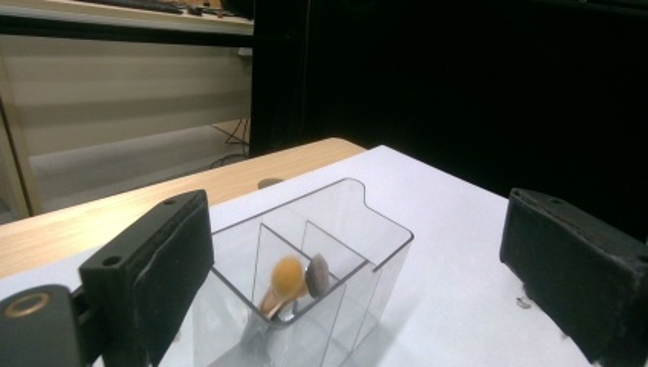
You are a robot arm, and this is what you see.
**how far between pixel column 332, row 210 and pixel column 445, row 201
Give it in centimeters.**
27.7 centimeters

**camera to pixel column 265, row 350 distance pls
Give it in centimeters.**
13.1 centimeters

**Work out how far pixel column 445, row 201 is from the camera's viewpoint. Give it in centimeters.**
45.9 centimeters

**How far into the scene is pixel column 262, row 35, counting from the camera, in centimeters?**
120.4 centimeters

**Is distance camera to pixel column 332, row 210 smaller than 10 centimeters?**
no

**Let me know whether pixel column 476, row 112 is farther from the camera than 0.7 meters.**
yes

